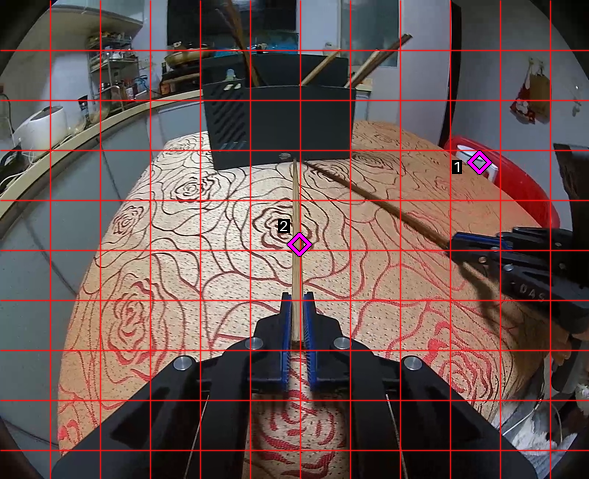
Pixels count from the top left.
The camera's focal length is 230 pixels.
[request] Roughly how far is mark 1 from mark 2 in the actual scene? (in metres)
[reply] 0.794
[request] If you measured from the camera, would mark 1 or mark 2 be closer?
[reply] mark 2
